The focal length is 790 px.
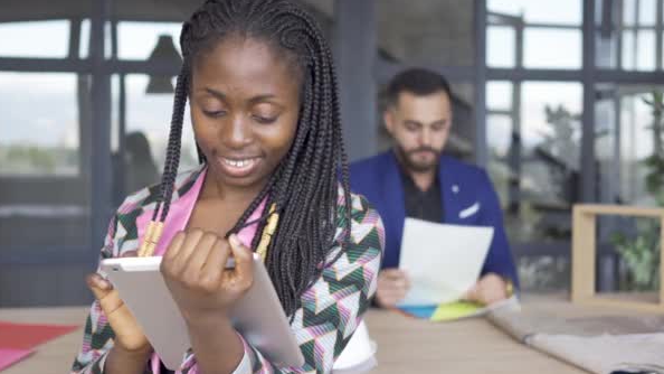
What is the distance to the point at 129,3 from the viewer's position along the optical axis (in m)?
3.33

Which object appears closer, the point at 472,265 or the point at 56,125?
the point at 472,265

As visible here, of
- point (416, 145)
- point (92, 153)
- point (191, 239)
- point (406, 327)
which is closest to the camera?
point (191, 239)

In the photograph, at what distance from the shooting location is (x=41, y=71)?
10.7 ft

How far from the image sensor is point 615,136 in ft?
11.9

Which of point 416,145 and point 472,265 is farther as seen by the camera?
point 416,145

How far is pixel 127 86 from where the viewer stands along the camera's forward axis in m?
3.32

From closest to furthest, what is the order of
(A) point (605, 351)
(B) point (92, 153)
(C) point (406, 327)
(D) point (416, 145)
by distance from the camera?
(A) point (605, 351) < (C) point (406, 327) < (D) point (416, 145) < (B) point (92, 153)

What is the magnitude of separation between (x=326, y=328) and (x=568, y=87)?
278cm

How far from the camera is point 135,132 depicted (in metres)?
3.38

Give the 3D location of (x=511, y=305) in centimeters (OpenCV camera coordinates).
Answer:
(46, 30, 202)

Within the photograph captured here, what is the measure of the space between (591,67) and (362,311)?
2743mm

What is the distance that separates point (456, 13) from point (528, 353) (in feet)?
7.34

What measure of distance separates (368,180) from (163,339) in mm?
1669

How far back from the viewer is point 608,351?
4.99ft

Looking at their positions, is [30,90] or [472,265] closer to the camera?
[472,265]

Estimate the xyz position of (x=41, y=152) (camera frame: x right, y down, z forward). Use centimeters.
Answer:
(-130, -15, 353)

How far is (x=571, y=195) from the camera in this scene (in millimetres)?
3661

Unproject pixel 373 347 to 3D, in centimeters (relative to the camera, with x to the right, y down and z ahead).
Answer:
(8, 32, 156)

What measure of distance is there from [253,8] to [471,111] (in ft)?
8.09

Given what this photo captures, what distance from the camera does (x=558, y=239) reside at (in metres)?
3.65

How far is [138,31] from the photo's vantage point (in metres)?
3.31

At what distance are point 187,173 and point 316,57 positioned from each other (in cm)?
33
